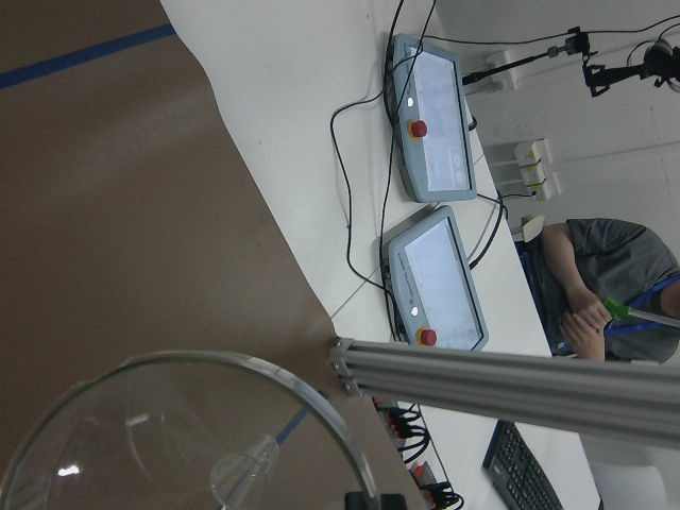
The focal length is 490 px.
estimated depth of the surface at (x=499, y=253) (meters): 1.118
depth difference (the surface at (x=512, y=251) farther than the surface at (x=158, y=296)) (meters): 0.734
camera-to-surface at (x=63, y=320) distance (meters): 0.374
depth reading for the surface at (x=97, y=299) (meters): 0.393
